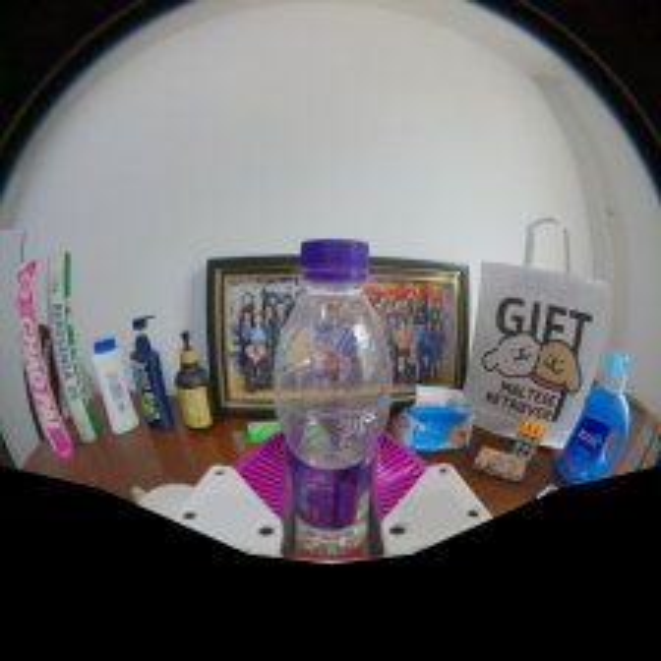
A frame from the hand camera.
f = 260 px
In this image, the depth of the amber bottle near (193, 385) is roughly 43.2 cm.
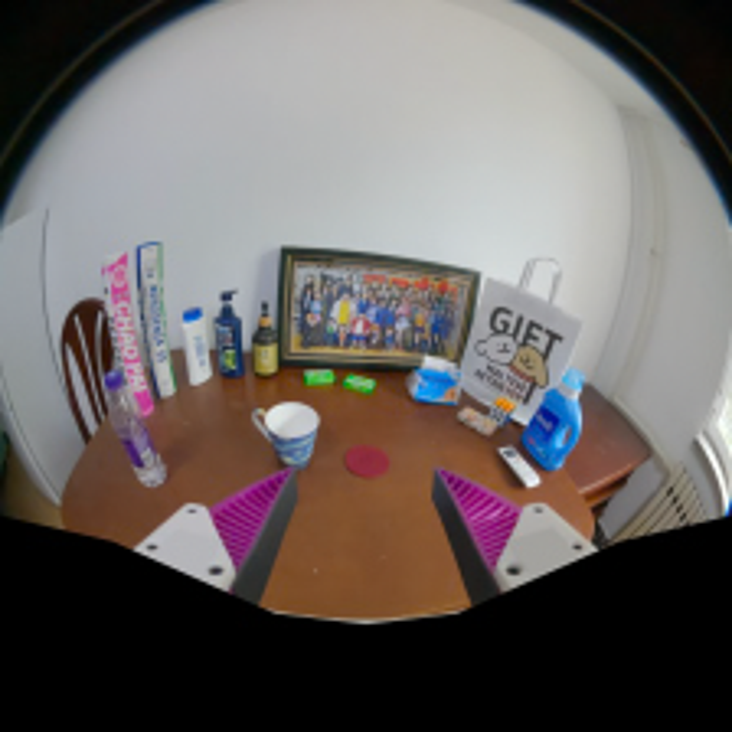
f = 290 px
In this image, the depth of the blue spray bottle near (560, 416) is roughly 52.8 cm.
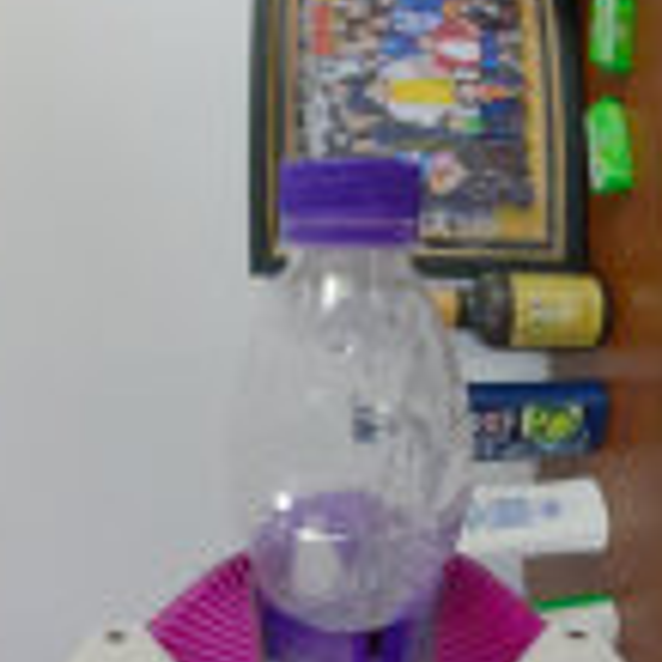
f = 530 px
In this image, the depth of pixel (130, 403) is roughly 64.4 cm.
